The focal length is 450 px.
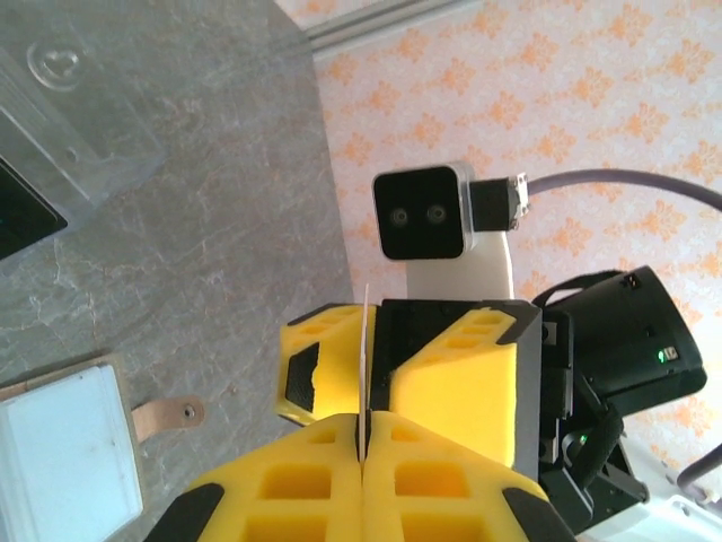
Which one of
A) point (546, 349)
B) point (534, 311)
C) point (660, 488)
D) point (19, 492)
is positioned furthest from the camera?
point (660, 488)

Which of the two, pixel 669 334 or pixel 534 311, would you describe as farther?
pixel 669 334

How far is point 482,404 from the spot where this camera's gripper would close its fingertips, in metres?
0.043

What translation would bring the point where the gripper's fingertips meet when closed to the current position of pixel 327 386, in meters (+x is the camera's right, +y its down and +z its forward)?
(-0.011, 0.006, 0.063)

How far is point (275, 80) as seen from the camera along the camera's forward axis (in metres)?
0.576

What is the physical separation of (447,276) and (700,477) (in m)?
0.248

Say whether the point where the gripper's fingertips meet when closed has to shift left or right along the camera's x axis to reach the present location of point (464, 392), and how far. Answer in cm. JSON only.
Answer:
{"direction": "right", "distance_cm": 2.8}

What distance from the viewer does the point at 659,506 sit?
0.877ft

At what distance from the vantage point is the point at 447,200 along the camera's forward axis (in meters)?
0.189

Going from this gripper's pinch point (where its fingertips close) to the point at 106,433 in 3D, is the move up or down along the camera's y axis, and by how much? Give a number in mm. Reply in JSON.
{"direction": "down", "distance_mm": 59}

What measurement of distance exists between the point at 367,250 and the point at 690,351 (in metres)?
0.573

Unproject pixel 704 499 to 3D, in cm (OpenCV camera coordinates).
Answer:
(23.7, 15.5, 30.0)

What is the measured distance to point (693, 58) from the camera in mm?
609

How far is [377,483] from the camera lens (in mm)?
63

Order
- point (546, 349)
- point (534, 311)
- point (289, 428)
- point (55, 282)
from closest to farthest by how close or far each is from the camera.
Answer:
point (534, 311) < point (546, 349) < point (55, 282) < point (289, 428)

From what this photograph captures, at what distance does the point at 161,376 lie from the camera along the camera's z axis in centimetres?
31.6

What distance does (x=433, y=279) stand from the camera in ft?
0.681

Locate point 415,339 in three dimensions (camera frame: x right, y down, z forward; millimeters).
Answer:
(27, 30, 198)

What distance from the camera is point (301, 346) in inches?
5.88

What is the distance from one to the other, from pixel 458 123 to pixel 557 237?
0.782ft

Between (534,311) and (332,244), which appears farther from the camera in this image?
(332,244)

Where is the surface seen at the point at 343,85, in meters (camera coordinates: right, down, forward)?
(-0.021, -0.326, 0.772)

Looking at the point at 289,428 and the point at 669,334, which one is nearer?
the point at 669,334

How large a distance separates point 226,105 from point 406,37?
0.417 meters

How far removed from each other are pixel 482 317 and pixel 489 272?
1.75 inches

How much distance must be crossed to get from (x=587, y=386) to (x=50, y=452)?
28.1 centimetres

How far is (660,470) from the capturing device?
0.976ft
